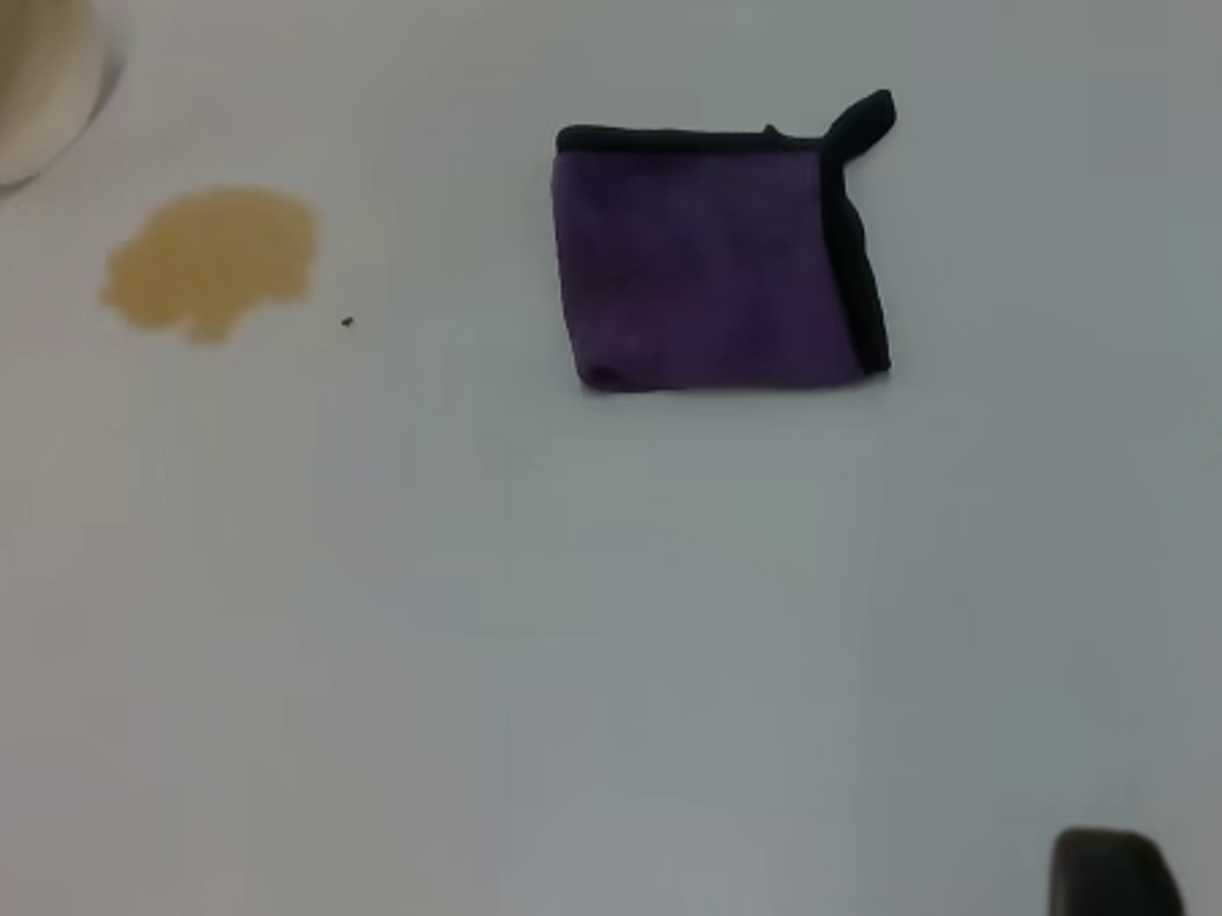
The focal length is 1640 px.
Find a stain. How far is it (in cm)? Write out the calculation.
Location: (207, 266)
Opposite edges: (107, 265), (315, 265)
Span in the image = 315 - 107 = 208 px
Real span ≈ 7.5 cm
Depth = focal length * real span / span in the image = 1640 * 7.5 / 208 = 59.1 cm
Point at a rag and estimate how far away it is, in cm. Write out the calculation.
Location: (716, 266)
Opposite edges: (556, 256), (865, 239)
Span in the image = sqrt((865 - 556)^2 + (256 - 239)^2) = 309 px
Real span ≈ 11.2 cm
Depth = focal length * real span / span in the image = 1640 * 11.2 / 309 = 59.4 cm
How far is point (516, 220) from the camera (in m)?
0.619
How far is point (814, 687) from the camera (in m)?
0.519
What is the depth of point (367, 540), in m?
0.545
